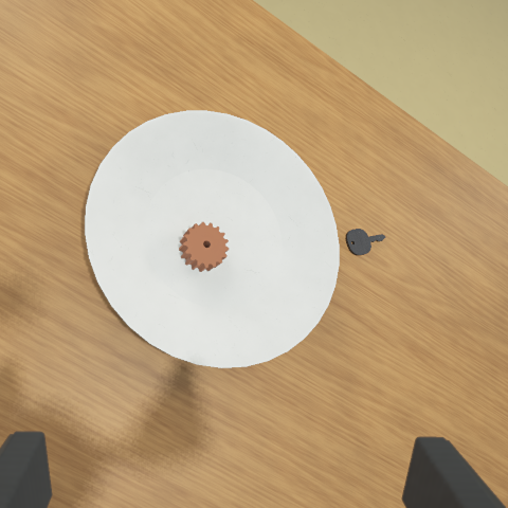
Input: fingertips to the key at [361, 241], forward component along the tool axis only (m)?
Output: About 0.307 meters
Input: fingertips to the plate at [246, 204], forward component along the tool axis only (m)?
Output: About 0.287 meters
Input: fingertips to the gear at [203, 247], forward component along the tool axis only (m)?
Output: About 0.232 meters
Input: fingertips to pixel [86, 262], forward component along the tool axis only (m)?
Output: About 0.216 meters
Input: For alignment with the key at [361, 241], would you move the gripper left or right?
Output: Right
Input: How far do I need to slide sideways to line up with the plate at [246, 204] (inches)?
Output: Right: 1.3 inches
